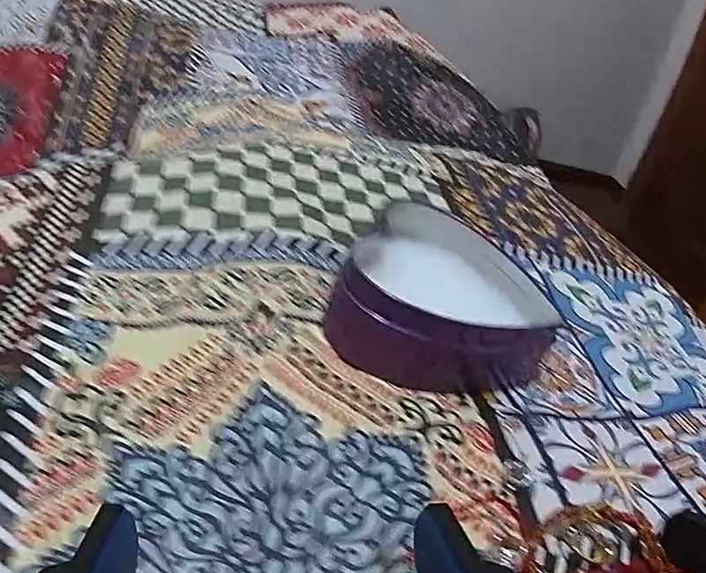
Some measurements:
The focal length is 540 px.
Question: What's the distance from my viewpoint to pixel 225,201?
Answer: 27.2 centimetres

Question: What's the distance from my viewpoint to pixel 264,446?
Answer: 16.9 centimetres

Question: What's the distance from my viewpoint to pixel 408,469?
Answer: 17.0 centimetres

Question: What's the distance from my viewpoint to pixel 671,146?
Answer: 184.5 centimetres

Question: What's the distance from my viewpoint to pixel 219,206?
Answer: 26.8 centimetres

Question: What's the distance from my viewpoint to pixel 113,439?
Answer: 15.9 centimetres

